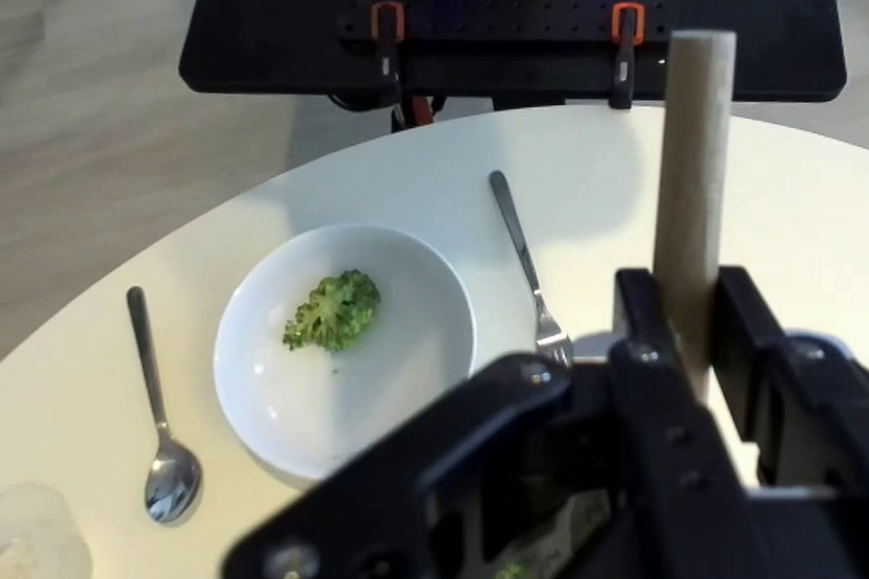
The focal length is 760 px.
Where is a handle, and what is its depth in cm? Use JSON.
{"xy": [133, 293], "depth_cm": 59.2}
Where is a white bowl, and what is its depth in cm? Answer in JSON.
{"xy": [314, 402], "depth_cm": 54.8}
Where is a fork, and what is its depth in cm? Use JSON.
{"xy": [546, 329], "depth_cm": 57.2}
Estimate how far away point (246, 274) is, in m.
0.60
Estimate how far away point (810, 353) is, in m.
0.13
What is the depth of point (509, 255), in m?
0.60
